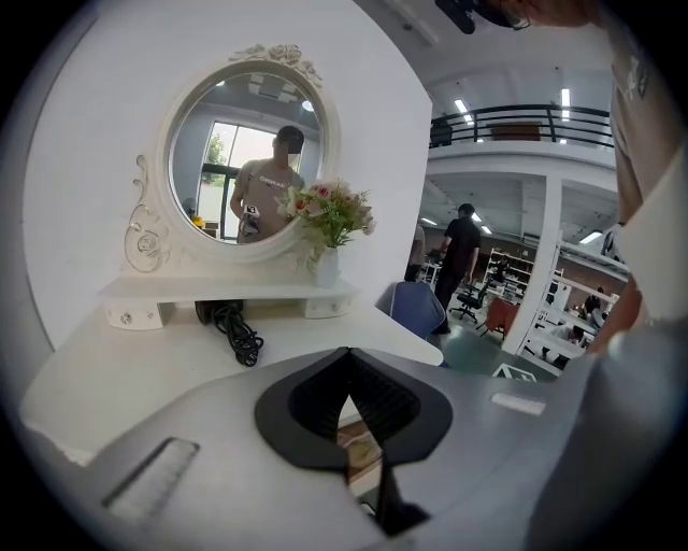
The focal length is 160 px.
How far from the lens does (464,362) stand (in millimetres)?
1646

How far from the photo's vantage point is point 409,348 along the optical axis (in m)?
0.41

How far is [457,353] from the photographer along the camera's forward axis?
1.81 m

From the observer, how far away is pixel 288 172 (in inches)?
17.00

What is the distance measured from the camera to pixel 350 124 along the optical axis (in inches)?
18.12

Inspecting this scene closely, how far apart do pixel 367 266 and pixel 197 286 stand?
0.63 metres

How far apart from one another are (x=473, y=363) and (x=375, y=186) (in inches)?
94.19

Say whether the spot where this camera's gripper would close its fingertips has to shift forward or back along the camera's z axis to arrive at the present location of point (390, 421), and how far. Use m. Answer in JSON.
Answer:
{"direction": "back", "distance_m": 0.044}

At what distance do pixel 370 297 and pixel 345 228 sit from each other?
45.4 centimetres

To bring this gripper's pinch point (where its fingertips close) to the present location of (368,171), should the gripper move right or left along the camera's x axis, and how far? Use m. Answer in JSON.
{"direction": "right", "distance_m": 0.081}

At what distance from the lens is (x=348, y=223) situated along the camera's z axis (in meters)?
0.47

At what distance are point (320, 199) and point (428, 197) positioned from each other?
15.001 ft

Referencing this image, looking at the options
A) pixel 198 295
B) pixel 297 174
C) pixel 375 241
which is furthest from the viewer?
pixel 375 241

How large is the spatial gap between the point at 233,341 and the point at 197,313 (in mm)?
160

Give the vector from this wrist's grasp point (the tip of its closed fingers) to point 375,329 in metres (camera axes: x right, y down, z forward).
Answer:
(0.086, 0.125, 0.374)

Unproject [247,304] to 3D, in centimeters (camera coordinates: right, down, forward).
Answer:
(-29.1, 9.4, 43.7)

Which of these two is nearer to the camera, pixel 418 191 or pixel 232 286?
pixel 232 286

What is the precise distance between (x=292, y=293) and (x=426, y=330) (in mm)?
817

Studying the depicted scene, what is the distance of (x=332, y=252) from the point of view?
0.48m

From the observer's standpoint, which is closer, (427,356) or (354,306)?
(427,356)

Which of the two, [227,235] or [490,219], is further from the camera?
[490,219]

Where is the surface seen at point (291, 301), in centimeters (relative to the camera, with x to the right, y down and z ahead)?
(-17.7, 9.7, 51.9)

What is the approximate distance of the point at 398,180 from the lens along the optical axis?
2.293 feet

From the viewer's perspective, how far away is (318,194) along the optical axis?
1.178ft

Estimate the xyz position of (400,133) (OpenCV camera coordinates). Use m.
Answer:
(0.263, -0.665, 0.616)

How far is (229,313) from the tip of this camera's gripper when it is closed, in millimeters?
331

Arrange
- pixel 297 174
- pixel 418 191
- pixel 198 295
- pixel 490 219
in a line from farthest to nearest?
1. pixel 490 219
2. pixel 418 191
3. pixel 297 174
4. pixel 198 295
